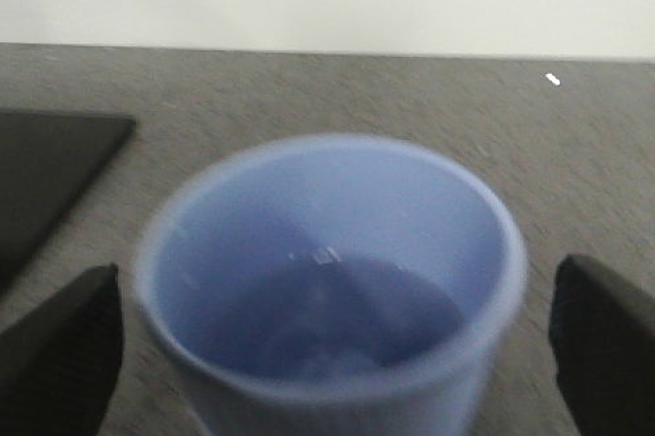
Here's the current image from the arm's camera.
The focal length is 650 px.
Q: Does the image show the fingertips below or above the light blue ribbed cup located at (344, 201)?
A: below
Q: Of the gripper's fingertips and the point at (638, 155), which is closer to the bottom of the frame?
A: the gripper's fingertips
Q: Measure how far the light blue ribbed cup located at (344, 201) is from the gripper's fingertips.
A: about 0.065 meters
